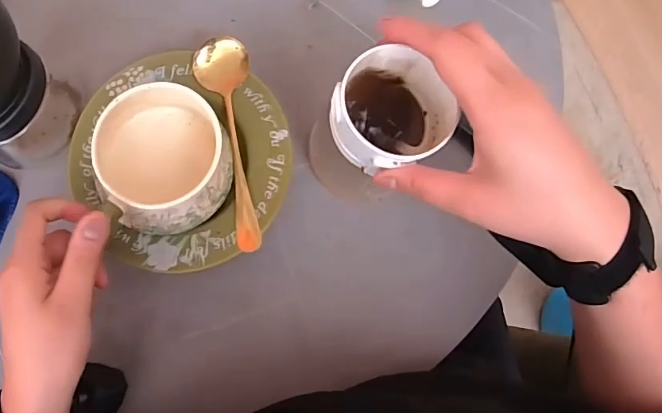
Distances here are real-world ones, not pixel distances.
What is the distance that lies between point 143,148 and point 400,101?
17.5 centimetres

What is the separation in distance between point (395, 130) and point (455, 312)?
16.3cm

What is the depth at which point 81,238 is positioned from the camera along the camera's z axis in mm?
245

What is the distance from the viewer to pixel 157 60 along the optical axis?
0.341m

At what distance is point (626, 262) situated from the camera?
22.4 cm

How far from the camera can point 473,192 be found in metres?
0.232

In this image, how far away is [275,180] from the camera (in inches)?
13.45

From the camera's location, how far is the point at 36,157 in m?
0.341

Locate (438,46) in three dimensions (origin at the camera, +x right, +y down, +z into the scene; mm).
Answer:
(52, -76, 222)

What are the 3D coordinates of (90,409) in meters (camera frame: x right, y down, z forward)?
(-0.156, 0.133, 0.275)

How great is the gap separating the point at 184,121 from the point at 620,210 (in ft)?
0.952

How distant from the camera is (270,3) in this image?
38.6 cm

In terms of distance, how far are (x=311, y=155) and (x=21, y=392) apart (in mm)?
259

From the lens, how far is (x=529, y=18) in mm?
419

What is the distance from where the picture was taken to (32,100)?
0.882 feet

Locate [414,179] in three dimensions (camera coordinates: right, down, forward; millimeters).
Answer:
(43, -14, 252)

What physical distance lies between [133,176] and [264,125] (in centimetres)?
10.0
